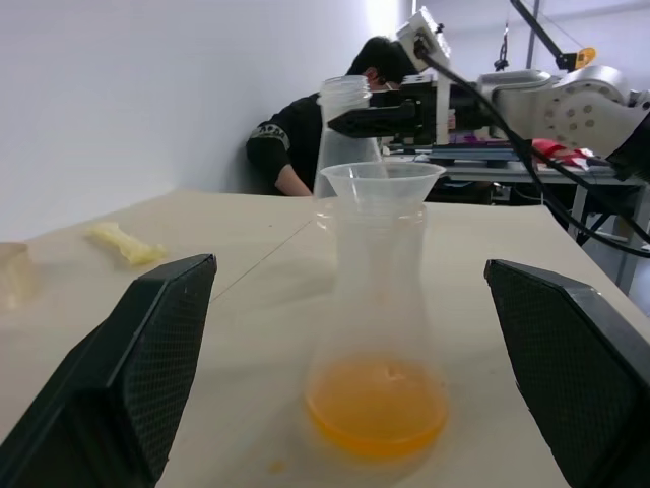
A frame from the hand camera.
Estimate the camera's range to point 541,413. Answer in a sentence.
The depth at point 541,413 is 7.6 centimeters.

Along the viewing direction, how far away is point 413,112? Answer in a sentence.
In camera coordinates, point 413,112 has a depth of 33.2 centimeters.

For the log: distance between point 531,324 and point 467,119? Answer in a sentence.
Point 531,324 and point 467,119 sit about 29.0 centimeters from each other.

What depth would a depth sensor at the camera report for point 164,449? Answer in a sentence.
The estimated depth of point 164,449 from the camera is 6.9 centimeters.

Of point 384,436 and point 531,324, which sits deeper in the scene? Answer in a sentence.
Between point 384,436 and point 531,324, the one lying at greater depth is point 384,436.

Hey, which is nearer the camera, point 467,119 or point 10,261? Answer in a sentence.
Between point 467,119 and point 10,261, the one more in the foreground is point 467,119.

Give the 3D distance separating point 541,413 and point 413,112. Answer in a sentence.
The actual distance between point 541,413 and point 413,112 is close to 29.5 centimeters.

